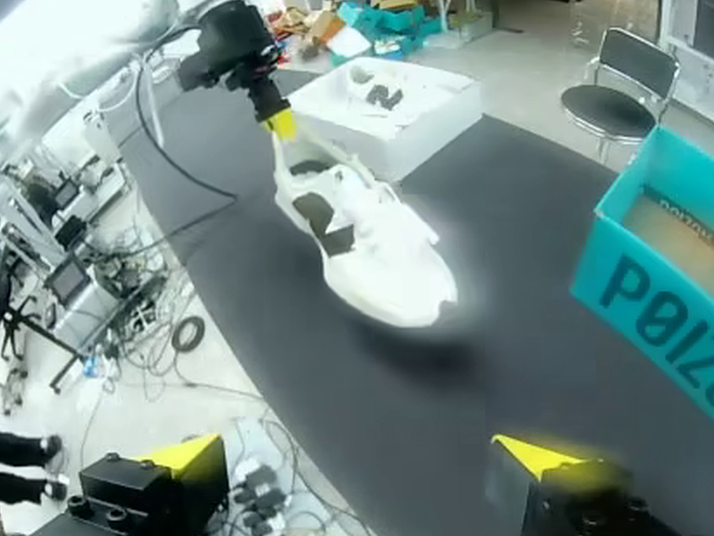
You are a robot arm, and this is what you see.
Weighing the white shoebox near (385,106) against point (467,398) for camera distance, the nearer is point (467,398).
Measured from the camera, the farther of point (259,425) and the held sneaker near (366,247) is point (259,425).
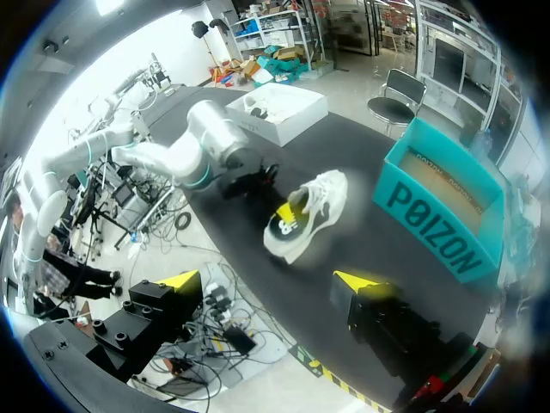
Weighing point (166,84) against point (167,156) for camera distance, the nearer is point (167,156).
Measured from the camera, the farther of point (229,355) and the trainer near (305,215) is point (229,355).
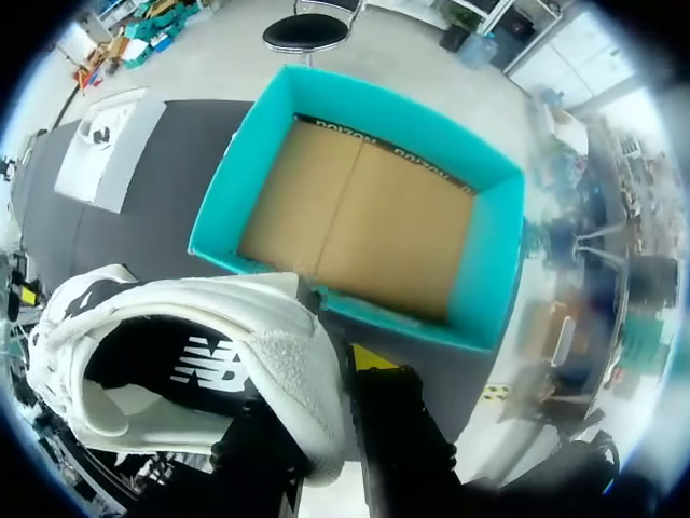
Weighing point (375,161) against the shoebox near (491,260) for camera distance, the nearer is the shoebox near (491,260).
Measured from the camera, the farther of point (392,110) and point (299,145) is point (299,145).
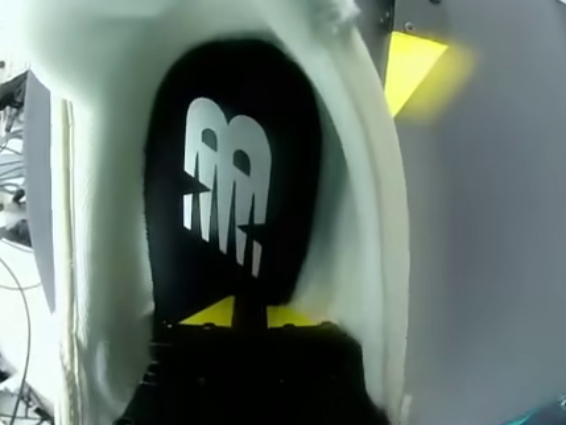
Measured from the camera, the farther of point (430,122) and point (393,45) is point (430,122).
